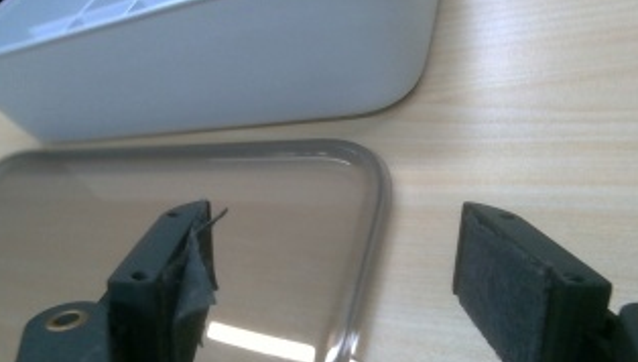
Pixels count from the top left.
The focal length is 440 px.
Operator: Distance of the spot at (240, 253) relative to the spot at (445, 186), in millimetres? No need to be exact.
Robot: 93 mm
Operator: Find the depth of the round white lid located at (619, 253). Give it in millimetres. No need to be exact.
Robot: round white lid not visible
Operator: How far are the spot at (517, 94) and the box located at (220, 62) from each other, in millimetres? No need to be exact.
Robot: 138 mm
